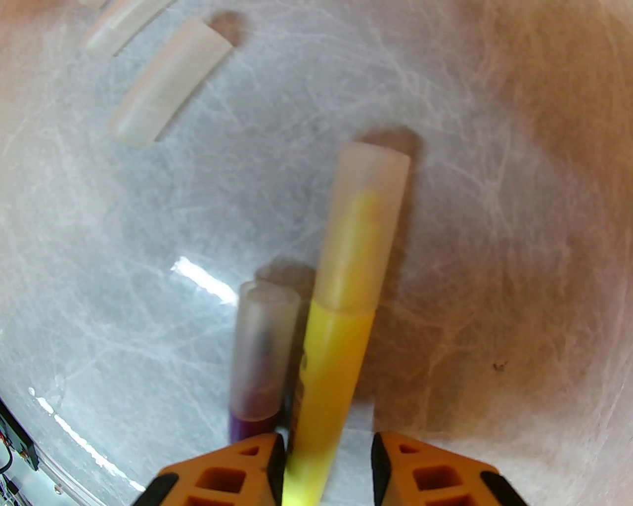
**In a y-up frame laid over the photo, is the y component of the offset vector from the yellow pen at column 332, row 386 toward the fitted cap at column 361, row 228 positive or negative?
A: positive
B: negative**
A: positive

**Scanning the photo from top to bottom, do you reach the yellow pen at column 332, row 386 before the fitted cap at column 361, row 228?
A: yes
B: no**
B: no

